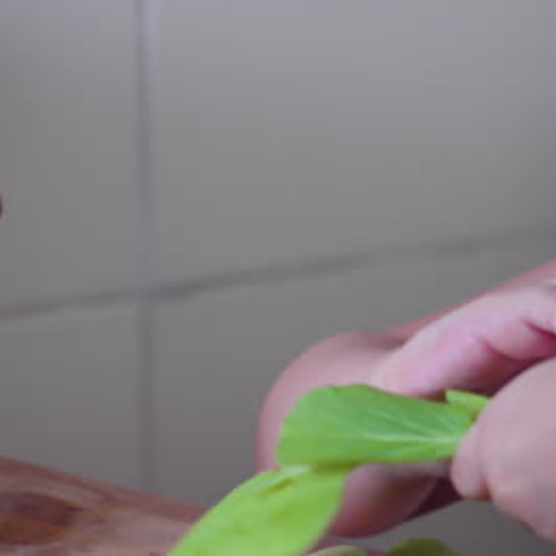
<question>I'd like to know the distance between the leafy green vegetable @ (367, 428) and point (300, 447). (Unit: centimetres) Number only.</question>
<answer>2.8</answer>
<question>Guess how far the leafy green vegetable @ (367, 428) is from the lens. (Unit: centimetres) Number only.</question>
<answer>73.7</answer>
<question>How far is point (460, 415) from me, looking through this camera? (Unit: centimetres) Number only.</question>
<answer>75.4</answer>
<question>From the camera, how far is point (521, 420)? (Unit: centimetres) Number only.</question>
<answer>72.0</answer>
